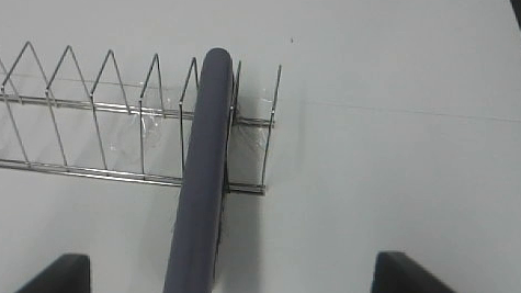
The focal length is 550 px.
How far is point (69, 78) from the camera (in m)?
0.599
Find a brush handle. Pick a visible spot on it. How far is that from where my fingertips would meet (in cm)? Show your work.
Where the fingertips would meet: at (231, 291), depth ≈ 12.0 cm
Brush handle: at (192, 268), depth ≈ 34.0 cm
Forward = object depth − fingertip depth = 34.0 − 12.0 = 22.0 cm
Right of the fingertips ≈ -2.4 cm
Down from the fingertips ≈ 4.3 cm
Distance = √(forward² + right² + down²) = √(22.0² + (-2.4)² + 4.3²) = 22.5 cm
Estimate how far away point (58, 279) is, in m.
0.101
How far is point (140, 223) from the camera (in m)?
0.491
